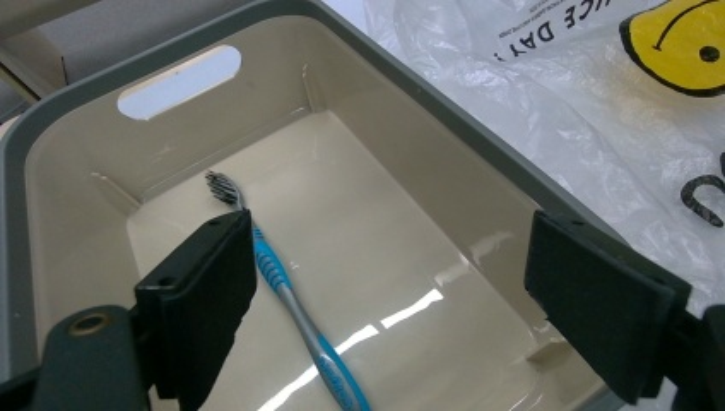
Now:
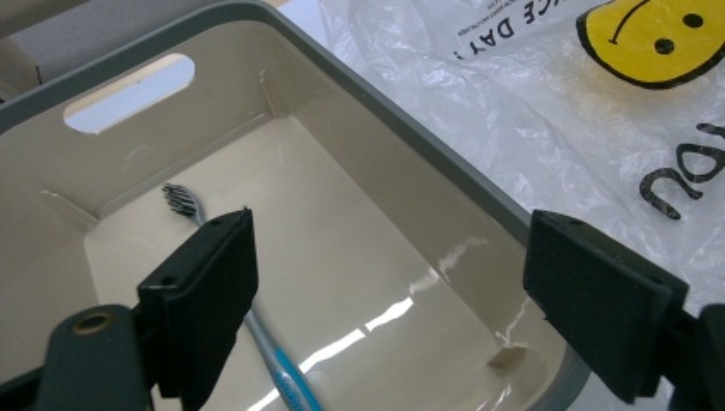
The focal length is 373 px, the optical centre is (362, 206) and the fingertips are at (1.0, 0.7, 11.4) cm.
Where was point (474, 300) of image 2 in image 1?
[510, 293]
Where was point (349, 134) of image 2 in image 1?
[394, 128]
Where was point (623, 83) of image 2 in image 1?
[667, 89]
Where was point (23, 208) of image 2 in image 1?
[75, 189]
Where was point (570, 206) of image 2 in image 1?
[610, 209]
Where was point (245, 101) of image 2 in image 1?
[285, 95]
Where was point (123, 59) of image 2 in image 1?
[177, 48]
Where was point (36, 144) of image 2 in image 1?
[91, 128]
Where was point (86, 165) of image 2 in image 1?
[134, 150]
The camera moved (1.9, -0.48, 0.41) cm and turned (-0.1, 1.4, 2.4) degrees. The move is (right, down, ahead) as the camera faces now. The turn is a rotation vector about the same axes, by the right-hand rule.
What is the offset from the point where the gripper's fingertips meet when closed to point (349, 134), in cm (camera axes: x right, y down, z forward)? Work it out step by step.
Same point in image 1: (394, 128)
Lens distortion: small
Corrected for the turn = (394, 128) rotated by (0.1, -1.4, -2.4) degrees = (382, 126)
Parallax in x = 382 − 349 = 33 px
Pixels from centre = 382 − 362 = 20 px
Depth = (focal length × move right − pixels from centre × move ahead) ÷ parallax = (373 × 1.9 − 20 × 0.41) ÷ 33 = (708.7 − 8.2) ÷ 33 = 700.5 ÷ 33 = 21.2 cm
Right of the camera = (x − centre x) × depth ÷ focal length = (349 − 362) × 21.2 ÷ 373 = -0.7 cm
Down from the camera = (y − centre y) × depth ÷ focal length = (134 − 206) × 21.2 ÷ 373 = -4.1 cm
From the fingertips = (right, down, depth) − fingertips = (-0.7, -4.1, 21.2) − (1.0, 0.7, 11.4) = (-1.7, -4.8, 9.8) cm
Between the fingers? no
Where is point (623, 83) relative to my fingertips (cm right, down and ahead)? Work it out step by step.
Same point in image 1: (667, 89)
Lens distortion: small
Corrected for the turn = (667, 89) rotated by (0.1, -1.4, -2.4) degrees = (647, 78)
Parallax in x = 647 − 623 = 24 px
Pixels from centre = 647 − 362 = 285 px
Depth = (focal length × move right − pixels from centre × move ahead) ÷ parallax = (373 × 1.9 − 285 × 0.41) ÷ 24 = (708.7 − 116.85) ÷ 24 = 591.85 ÷ 24 = 24.7 cm
Right of the camera ≈ 17.5 cm
Down from the camera ≈ -8.3 cm
From the fingertips = (right, down, depth) − fingertips = (17.5, -8.3, 24.7) − (1.0, 0.7, 11.4) = (16.5, -9.0, 13.3) cm
Between the fingers? no
